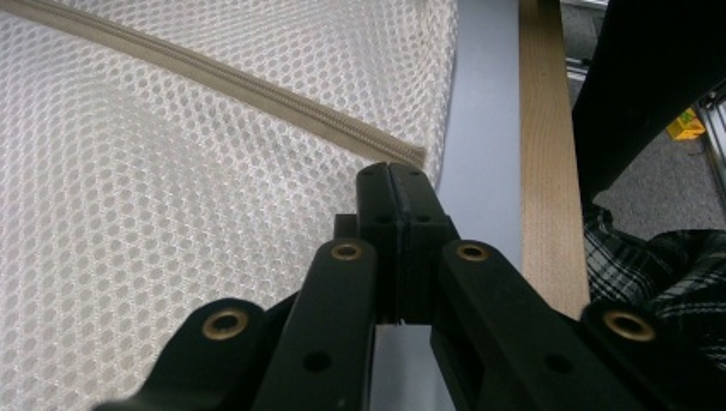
Check if the surface at x=185, y=21 is closer to camera than the surface at x=394, y=329. Write 1 for yes and 0 for no.

0

Estimate the camera's range to the surface at x=660, y=182.

About 33.6 inches

How much distance separates the camera from the surface at x=237, y=293?

About 3.7 inches

Tell me the distance from the viewpoint to the surface at x=41, y=228.

About 3.8 inches

camera to the surface at x=298, y=213 distance pls

About 4.2 inches

I want to know how far the surface at x=26, y=233 is from the camera.

About 3.8 inches

